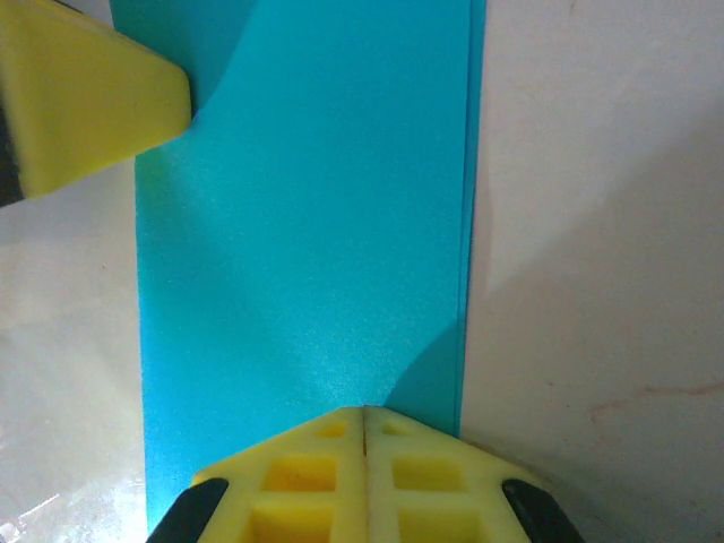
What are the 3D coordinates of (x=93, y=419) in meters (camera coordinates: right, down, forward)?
(-0.104, 0.058, 0.172)

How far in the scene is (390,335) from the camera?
86 mm

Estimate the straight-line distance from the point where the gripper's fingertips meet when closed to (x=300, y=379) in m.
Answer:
0.019

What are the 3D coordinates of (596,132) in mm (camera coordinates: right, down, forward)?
(33, -19, 61)

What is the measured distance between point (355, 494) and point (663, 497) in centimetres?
4.5

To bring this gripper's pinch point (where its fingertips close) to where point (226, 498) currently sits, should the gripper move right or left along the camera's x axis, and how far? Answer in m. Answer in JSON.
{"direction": "left", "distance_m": 0.019}

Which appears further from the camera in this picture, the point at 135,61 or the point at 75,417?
the point at 75,417

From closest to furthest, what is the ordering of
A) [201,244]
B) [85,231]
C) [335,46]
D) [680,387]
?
[680,387] < [335,46] < [201,244] < [85,231]

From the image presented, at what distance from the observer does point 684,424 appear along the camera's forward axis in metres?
0.061

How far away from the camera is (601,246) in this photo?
0.206 feet

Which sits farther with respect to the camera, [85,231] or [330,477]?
[85,231]

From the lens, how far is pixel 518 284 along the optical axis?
70 mm

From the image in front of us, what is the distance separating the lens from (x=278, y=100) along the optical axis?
9.1cm

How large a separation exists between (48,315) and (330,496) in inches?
6.74

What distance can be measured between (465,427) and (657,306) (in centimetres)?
3.8

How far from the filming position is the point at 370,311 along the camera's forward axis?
0.087 meters

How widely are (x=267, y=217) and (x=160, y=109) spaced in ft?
0.113

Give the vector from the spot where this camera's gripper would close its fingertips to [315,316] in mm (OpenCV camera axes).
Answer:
(-11, -24, 2)

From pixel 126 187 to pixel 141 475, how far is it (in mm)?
102

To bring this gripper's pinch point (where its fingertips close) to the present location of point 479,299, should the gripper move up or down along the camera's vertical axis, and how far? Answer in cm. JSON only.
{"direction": "up", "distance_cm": 2.9}

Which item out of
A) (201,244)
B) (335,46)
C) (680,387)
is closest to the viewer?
(680,387)

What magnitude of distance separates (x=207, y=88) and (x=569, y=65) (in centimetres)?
7.8

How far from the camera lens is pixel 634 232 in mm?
60

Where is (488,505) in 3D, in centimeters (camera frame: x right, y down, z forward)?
(1.7, 3.1, 5.8)

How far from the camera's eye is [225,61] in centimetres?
9.8

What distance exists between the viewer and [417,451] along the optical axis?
7.2 cm
